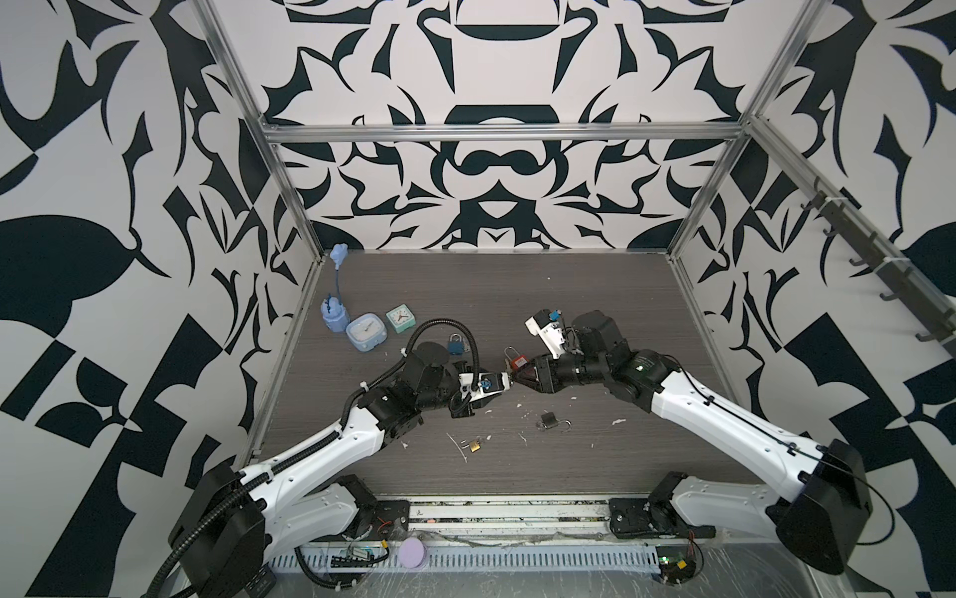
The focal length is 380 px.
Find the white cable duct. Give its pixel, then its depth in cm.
(286, 560), 71.2 cm
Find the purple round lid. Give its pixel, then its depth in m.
(411, 549), 0.645 m
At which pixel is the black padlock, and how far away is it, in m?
(549, 420), 0.885 m
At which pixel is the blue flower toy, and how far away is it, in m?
(335, 318), 0.999 m
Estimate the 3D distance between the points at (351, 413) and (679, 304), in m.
1.008
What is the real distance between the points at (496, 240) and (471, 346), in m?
0.713
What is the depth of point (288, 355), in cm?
104.9
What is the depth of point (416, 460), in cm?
84.6
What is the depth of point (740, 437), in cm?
46.3
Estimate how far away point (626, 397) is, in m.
0.564
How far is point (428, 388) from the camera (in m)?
0.627
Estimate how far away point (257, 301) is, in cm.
96.2
